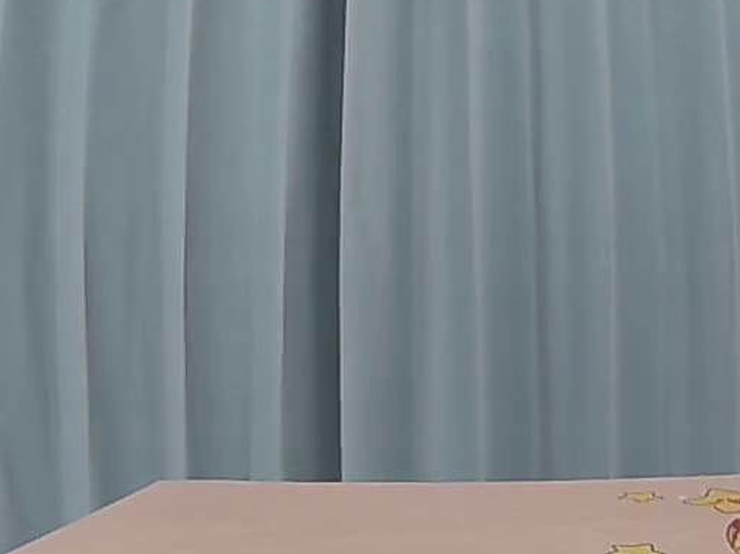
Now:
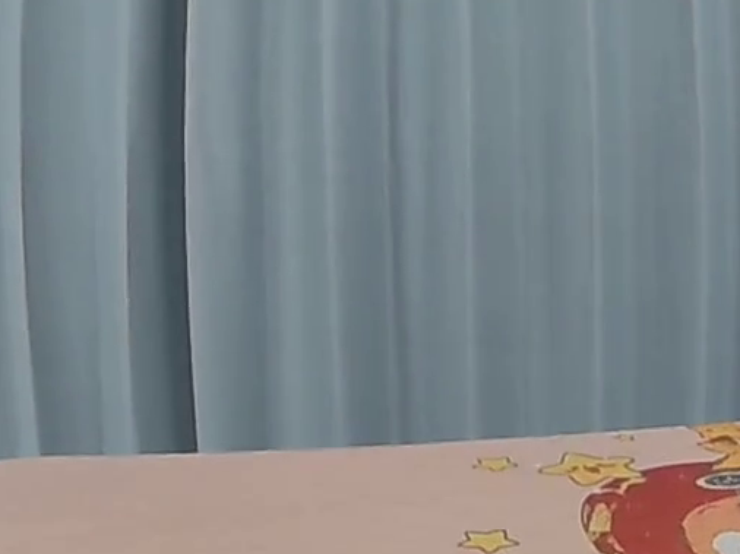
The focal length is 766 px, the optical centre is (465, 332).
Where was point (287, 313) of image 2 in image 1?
[435, 371]
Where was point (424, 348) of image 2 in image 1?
[568, 408]
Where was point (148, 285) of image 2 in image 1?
[302, 340]
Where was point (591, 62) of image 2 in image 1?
[729, 127]
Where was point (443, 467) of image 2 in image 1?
[590, 496]
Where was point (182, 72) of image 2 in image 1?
[338, 141]
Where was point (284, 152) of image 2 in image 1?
[434, 217]
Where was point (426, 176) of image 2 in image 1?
[570, 240]
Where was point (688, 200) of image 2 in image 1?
out of view
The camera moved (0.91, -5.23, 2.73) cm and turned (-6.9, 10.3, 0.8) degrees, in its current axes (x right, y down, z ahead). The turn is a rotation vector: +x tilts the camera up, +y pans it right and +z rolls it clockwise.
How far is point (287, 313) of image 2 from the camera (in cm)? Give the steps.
Match in image 1: (435, 371)
Lens distortion: small
Corrected for the turn = (435, 371) rotated by (6.9, -10.3, -0.8) degrees = (294, 280)
Disparity in y = 280 - 313 = -33 px
Pixels from centre = 280 - 332 = -52 px
Depth = (focal length · move down - pixels from centre · move ahead) / disparity = (766 · (-5.23) - (-52) · 2.73) / (-33) = (-4006.18 - (-141.96)) / (-33) = -3864.22 / (-33) = 117.1 cm
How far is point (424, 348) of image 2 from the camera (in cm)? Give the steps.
Match in image 1: (568, 408)
Lens distortion: small
Corrected for the turn = (568, 408) rotated by (6.9, -10.3, -0.8) degrees = (430, 315)
Disparity in y = 315 - 348 = -33 px
Pixels from centre = 315 - 332 = -17 px
Depth = (focal length · move down - pixels from centre · move ahead) / disparity = (766 · (-5.23) - (-17) · 2.73) / (-33) = (-4006.18 - (-46.41)) / (-33) = -3959.77 / (-33) = 120.0 cm
